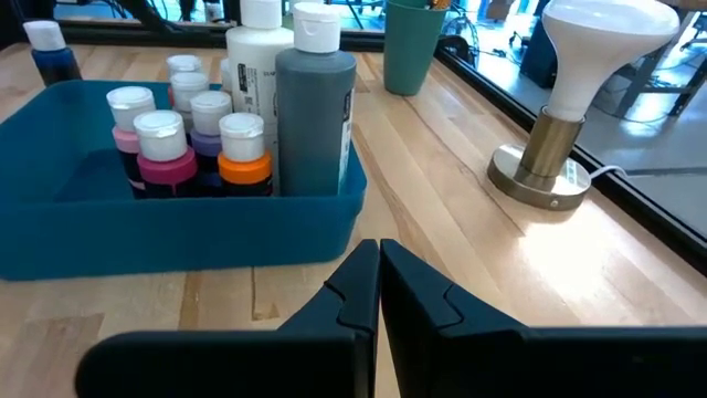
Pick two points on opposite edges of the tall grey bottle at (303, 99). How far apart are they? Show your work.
Actual span ≈ 4.6 cm
Opposite edges: (277, 99), (352, 99)
Span in the image = 352 - 277 = 75 px
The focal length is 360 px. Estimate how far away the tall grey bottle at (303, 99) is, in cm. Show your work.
Depth = focal length · actual span / span in the image = 360 · 4.6 / 75 = 22.1 cm
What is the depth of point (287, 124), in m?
0.229
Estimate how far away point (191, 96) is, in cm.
26.3
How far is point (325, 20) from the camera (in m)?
0.198
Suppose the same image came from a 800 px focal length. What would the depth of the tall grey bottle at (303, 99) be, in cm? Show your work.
Depth = focal length · actual span / span in the image = 800 · 4.6 / 75 = 49.1 cm
